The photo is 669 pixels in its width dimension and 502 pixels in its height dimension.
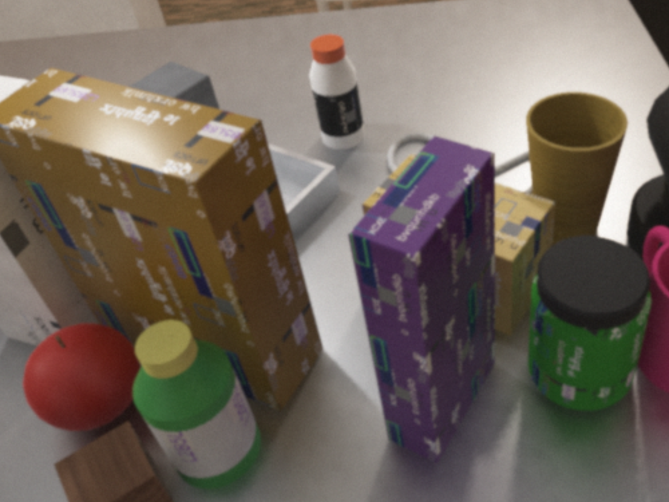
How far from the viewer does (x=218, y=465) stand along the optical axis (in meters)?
0.458

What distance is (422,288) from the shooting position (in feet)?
1.128

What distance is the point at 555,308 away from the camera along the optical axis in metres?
0.410

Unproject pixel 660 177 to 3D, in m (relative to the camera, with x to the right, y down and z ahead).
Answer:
(0.266, -0.060, 0.558)

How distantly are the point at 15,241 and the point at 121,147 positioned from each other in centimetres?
14.3

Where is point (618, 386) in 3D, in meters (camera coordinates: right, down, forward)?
(0.182, 0.087, 0.444)

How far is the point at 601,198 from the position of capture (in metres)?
0.528

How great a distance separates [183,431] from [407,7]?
64.3 cm

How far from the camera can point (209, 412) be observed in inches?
16.73

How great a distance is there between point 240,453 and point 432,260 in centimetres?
20.0

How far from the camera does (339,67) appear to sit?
2.125ft

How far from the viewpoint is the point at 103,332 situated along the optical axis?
1.656 feet

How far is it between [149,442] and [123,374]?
5.1cm

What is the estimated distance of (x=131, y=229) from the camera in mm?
430

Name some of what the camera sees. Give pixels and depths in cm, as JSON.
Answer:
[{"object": "jar", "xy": [588, 321], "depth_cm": 40.0}, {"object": "cube", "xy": [115, 489], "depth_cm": 43.6}]
